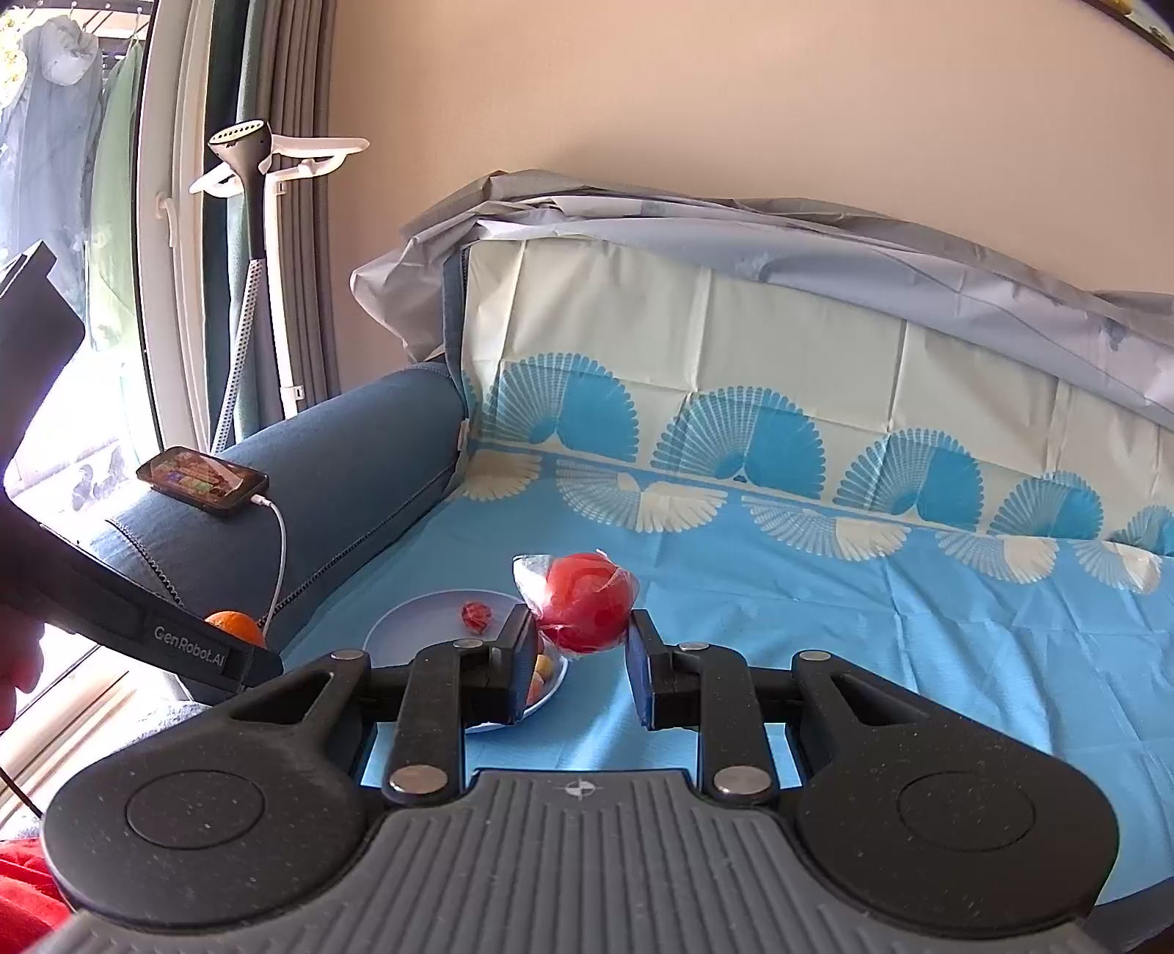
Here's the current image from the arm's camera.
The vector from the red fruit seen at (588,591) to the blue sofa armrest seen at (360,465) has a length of twenty-three inches.
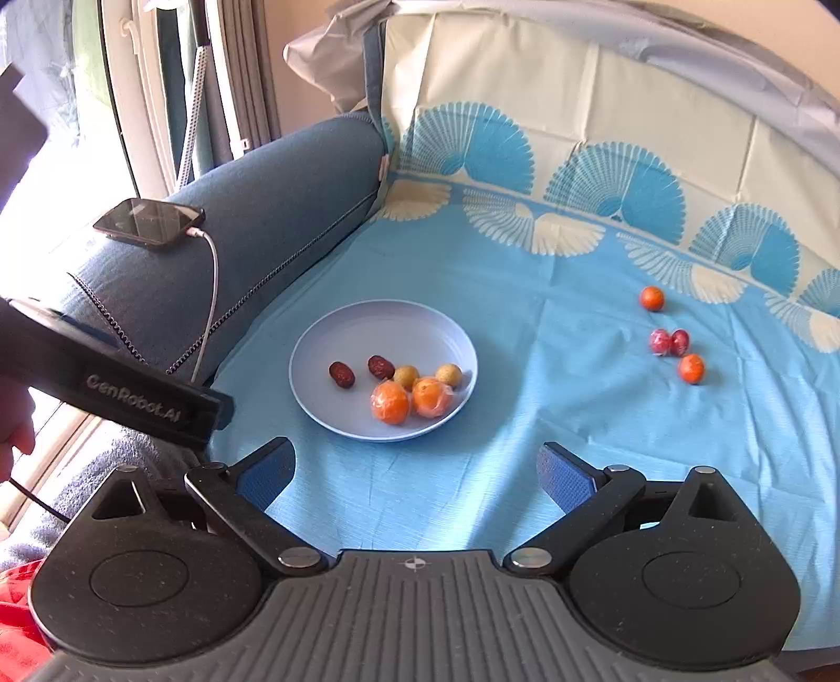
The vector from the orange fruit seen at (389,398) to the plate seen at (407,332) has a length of five inches.
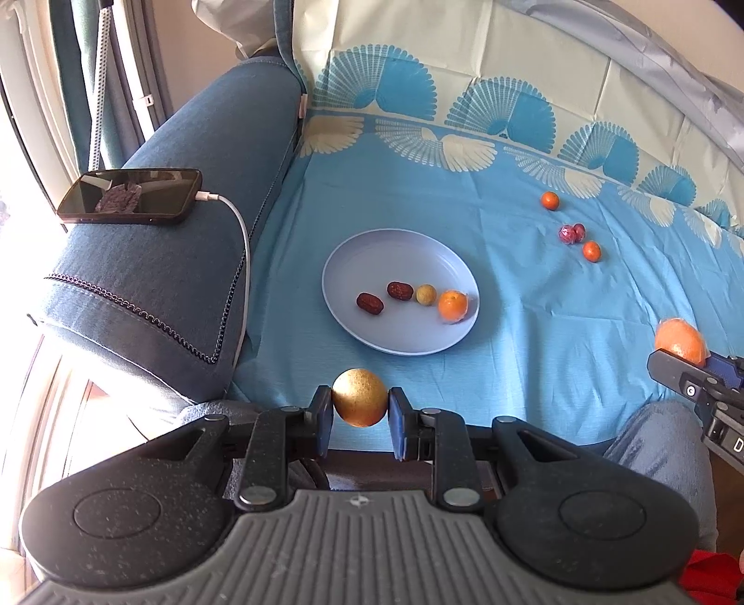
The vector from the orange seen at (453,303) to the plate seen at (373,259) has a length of five inches.
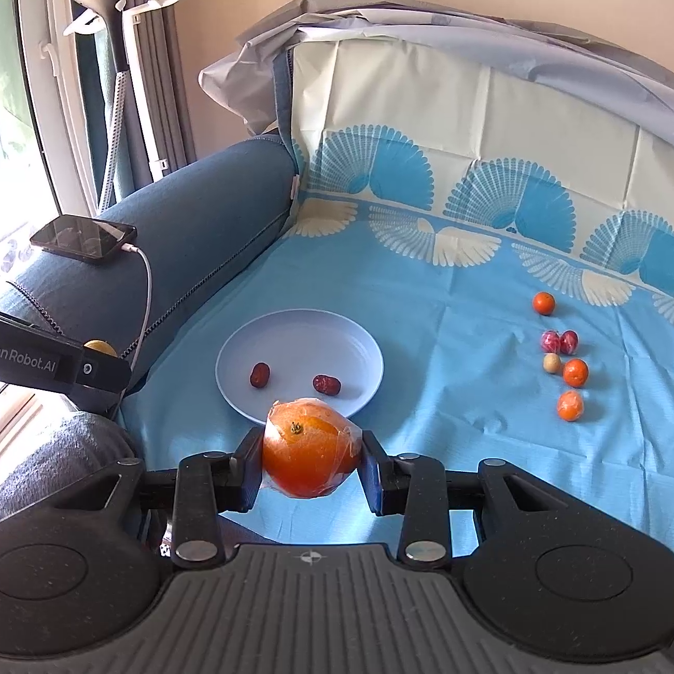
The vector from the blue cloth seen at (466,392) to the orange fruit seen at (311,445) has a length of fifteen inches.
